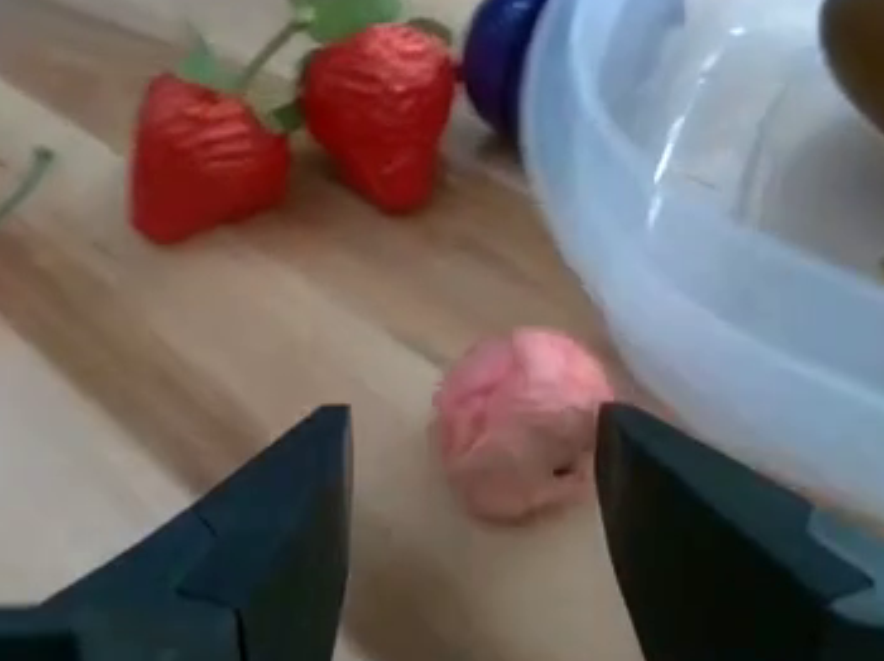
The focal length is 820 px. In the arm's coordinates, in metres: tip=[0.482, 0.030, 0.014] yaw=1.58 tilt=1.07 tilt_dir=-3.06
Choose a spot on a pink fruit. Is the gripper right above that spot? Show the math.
Pink fruit: at (519, 422)
Going straight down, the gripper lands at: (491, 467)
Error right in the picture ≈ 0.004 m
Error up in the picture ≈ 0.004 m
Picture right, in the arm's axes = (cos(yaw), sin(yaw)) = (cos(1.58), sin(1.58)) = (-0.009, 1.000)
Picture up, in the arm's axes = (-sin(yaw), cos(yaw)) = (-1.000, -0.009)
Move = error right × picture right + error up × picture up = 0.004 × (-0.009, 1.000) + 0.004 × (-1.000, -0.009) = (-0.004, 0.004) m
Target = tip + move = (0.482, 0.030) + (-0.004, 0.004) = (0.478, 0.034) m
Distance to move = √((-0.004)² + 0.004²) = 0.006 m
Lined up (within 0.02 m)? 0.006 < 0.02, so yes
